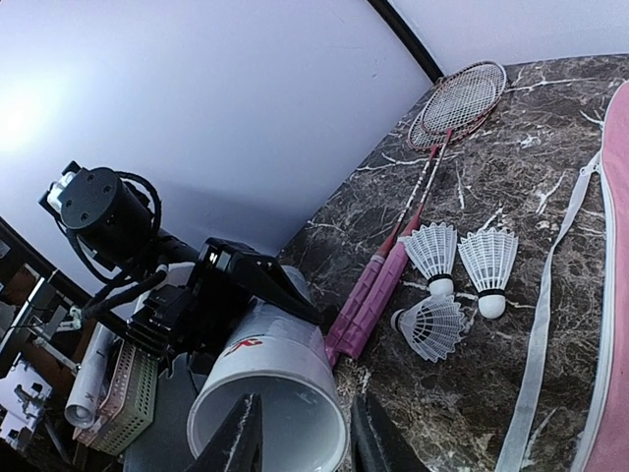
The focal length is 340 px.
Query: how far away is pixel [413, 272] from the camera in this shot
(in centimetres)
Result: Roughly 40.3 cm from the viewpoint.
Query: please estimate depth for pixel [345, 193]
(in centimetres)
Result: Its depth is about 69.8 cm.
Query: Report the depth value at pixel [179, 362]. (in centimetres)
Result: Pixel [179, 362] sits about 72.1 cm away.
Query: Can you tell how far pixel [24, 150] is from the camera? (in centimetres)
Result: Depth: 53.3 cm.
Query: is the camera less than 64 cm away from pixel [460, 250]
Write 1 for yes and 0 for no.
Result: 1
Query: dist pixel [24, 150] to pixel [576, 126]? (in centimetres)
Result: I'd say 98.5 cm.
